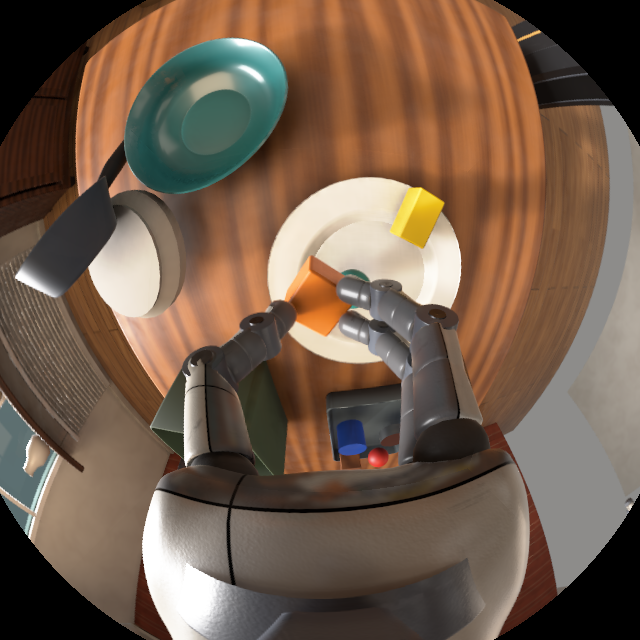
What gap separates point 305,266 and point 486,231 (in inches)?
9.46

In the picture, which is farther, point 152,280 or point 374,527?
point 152,280

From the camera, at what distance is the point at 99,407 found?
1.205 metres

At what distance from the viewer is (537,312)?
1122 mm

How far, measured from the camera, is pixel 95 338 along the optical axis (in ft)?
3.781

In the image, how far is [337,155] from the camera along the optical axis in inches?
6.69

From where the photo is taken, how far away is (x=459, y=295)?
252 millimetres

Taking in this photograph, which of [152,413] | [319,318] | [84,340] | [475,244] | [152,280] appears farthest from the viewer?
[152,413]

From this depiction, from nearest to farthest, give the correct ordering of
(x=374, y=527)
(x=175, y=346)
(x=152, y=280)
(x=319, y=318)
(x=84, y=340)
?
1. (x=374, y=527)
2. (x=319, y=318)
3. (x=152, y=280)
4. (x=175, y=346)
5. (x=84, y=340)

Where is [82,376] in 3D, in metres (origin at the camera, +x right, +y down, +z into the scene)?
(-2.031, 0.483, 1.029)

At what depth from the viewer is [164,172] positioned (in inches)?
5.56

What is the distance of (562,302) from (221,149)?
2.429 metres

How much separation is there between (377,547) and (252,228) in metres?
0.240

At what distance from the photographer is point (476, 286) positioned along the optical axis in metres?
0.244

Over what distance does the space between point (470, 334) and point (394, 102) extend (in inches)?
12.92

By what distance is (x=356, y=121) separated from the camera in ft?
0.490

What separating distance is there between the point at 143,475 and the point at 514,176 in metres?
3.256

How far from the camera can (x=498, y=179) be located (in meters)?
0.167

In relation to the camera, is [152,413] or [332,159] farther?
[152,413]

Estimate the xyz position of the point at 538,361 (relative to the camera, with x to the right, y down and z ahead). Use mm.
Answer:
(2265, 430, 1436)

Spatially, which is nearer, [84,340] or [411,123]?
[411,123]

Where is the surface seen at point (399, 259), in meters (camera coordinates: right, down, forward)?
(0.087, -0.066, 0.223)
